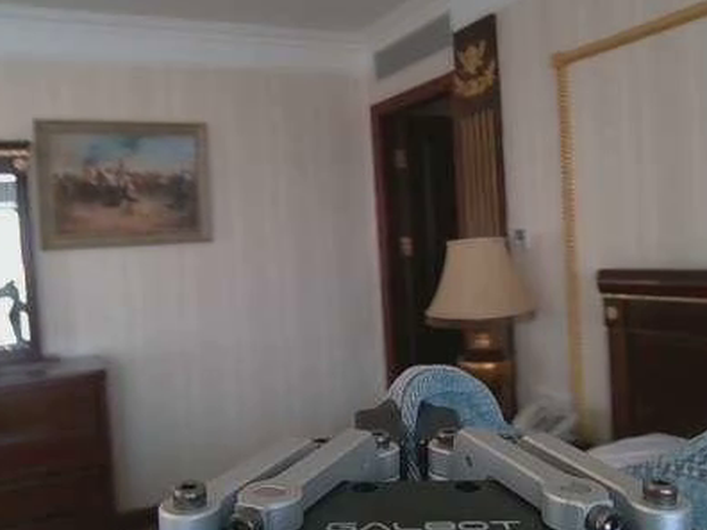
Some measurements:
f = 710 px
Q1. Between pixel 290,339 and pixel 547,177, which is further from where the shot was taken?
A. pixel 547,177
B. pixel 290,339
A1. B. pixel 290,339

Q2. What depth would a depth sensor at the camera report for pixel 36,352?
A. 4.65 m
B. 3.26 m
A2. B. 3.26 m

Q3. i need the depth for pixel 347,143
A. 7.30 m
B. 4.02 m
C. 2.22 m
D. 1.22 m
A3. B. 4.02 m

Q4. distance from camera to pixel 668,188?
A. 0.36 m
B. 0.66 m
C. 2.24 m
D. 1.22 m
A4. C. 2.24 m

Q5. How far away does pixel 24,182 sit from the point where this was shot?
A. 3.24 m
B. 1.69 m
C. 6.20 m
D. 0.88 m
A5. A. 3.24 m

